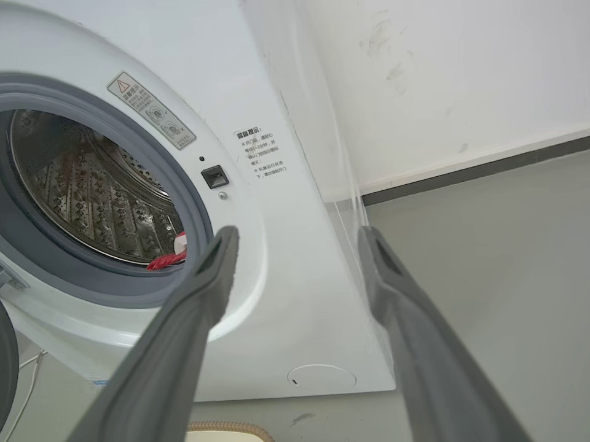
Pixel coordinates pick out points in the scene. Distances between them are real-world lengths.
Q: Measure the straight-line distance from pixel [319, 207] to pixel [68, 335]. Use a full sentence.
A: Pixel [68, 335] lies at a distance from pixel [319, 207] of about 515 millimeters.
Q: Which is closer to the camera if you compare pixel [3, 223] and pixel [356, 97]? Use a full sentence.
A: Comparing how far pixel [3, 223] and pixel [356, 97] are from the camera, the nearer is pixel [3, 223].
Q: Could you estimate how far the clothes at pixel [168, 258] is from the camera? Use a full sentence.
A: The clothes at pixel [168, 258] lie at roughly 518 millimeters from the camera.
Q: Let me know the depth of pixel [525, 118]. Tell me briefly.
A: From the lens, pixel [525, 118] is about 786 millimeters away.
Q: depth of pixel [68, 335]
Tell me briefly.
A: The z-distance from the camera to pixel [68, 335] is 514 millimeters.
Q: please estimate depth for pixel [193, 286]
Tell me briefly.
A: The depth of pixel [193, 286] is 84 millimeters.
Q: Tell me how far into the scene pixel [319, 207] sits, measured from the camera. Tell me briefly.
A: Pixel [319, 207] has a depth from the camera of 303 millimeters.
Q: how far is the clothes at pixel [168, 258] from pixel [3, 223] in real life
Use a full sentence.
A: The direct distance between pixel [3, 223] and the clothes at pixel [168, 258] works out to 233 millimeters.
